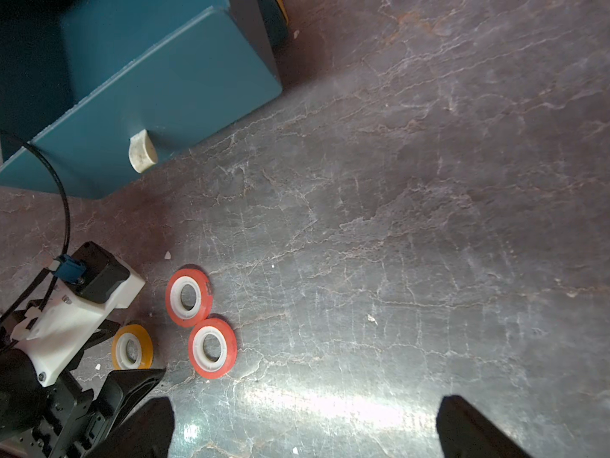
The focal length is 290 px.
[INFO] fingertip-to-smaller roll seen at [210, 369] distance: 8.2 in.
